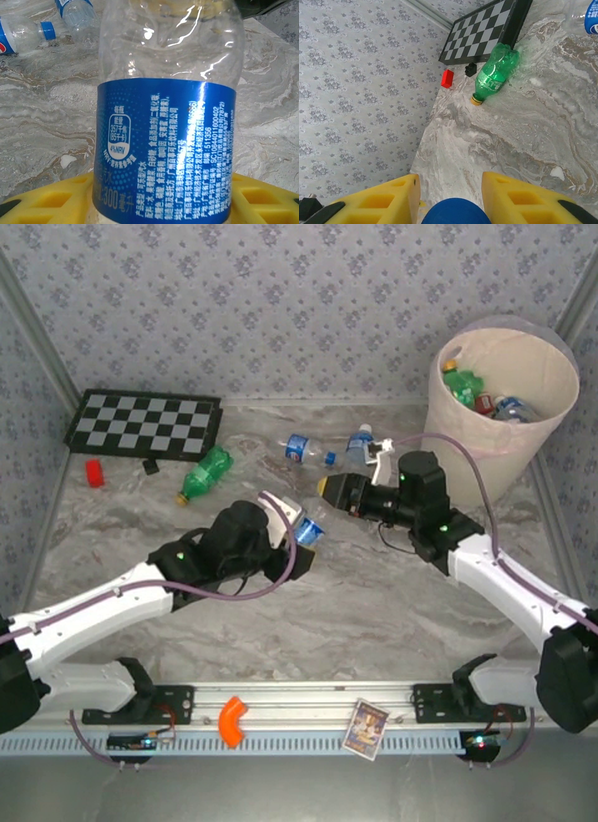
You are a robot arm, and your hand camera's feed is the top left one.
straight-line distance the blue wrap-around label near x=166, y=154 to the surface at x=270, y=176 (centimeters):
33.1
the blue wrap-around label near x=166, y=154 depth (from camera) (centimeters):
5.4
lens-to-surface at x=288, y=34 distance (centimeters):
53.9
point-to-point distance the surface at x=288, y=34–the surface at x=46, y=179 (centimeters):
70.2
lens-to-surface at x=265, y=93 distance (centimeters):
38.6
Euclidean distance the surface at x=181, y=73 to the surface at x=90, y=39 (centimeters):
34.0
